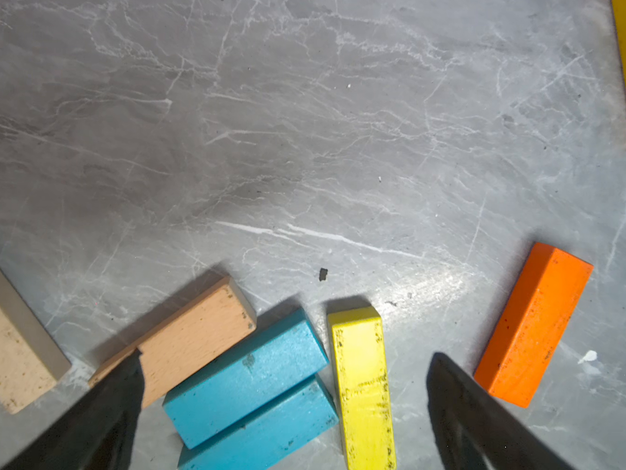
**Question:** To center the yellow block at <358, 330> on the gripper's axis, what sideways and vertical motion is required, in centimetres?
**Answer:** Right 3.9 centimetres, down 5.3 centimetres.

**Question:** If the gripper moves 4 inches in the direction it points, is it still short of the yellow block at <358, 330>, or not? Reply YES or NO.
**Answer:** NO.

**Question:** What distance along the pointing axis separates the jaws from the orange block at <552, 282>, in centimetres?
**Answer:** 7.7 centimetres.

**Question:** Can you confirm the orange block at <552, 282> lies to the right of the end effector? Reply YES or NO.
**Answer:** YES.

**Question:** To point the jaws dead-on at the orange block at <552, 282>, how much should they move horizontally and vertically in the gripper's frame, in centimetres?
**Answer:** Right 15.4 centimetres, down 3.6 centimetres.

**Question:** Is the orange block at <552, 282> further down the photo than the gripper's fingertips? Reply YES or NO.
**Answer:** NO.

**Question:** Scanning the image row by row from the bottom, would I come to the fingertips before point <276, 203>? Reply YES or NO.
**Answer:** YES.

